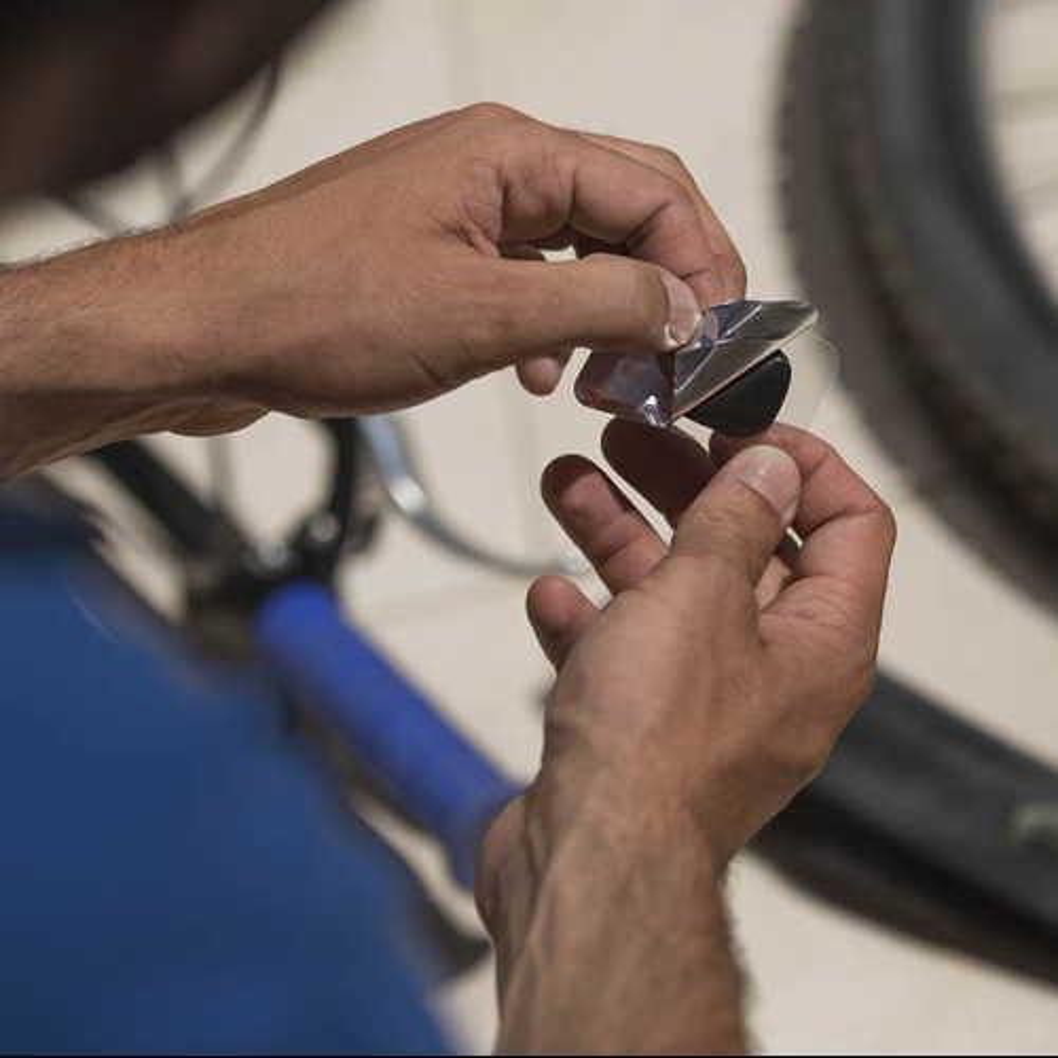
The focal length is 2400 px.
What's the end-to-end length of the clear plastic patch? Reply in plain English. around 0.073 m
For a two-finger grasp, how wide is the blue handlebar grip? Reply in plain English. Probably around 0.033 m.
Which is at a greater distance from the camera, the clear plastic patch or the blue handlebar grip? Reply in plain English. The blue handlebar grip.
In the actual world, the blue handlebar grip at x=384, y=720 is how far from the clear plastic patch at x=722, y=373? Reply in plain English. My estimate is 0.276 m.
